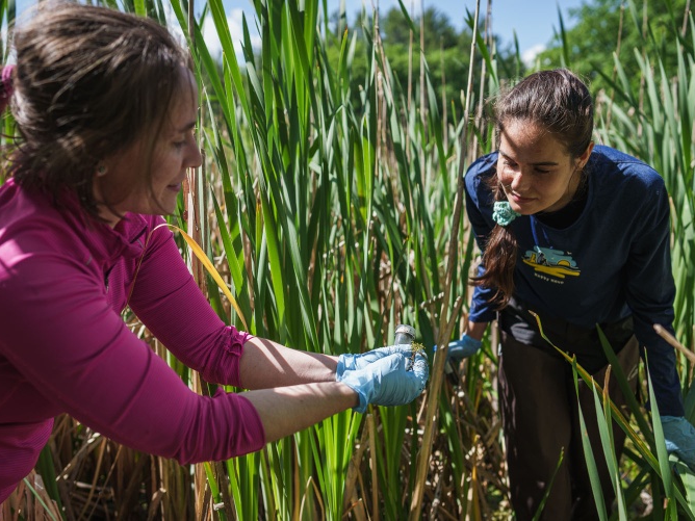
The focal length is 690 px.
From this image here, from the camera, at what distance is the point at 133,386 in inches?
29.1

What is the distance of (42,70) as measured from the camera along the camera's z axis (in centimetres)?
73

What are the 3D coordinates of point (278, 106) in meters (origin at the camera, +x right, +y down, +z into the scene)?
(-0.11, -0.25, 1.10)

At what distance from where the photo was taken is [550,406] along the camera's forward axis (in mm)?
1473

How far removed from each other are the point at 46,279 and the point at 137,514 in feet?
3.94

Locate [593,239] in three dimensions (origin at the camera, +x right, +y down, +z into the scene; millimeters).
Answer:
(462, -39, 1291)

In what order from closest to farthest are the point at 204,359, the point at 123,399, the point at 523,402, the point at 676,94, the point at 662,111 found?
the point at 123,399, the point at 204,359, the point at 523,402, the point at 662,111, the point at 676,94

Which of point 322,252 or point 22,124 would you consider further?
point 322,252

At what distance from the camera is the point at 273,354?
1.05 meters

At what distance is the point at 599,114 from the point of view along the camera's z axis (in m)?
2.30

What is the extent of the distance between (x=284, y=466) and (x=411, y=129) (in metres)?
0.80

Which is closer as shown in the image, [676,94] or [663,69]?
[663,69]

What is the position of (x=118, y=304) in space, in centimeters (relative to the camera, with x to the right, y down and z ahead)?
(-32, 6, 96)

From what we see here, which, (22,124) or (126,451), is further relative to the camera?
(126,451)

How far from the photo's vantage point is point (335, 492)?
116 cm

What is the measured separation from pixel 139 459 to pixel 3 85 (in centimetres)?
105

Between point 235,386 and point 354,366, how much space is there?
200 mm

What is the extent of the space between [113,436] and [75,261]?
0.19 metres

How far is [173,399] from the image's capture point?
768 millimetres

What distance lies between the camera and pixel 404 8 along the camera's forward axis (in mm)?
1415

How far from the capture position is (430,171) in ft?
5.78

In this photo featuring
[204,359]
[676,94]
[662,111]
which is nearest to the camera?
[204,359]

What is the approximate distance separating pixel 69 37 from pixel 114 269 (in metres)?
0.32
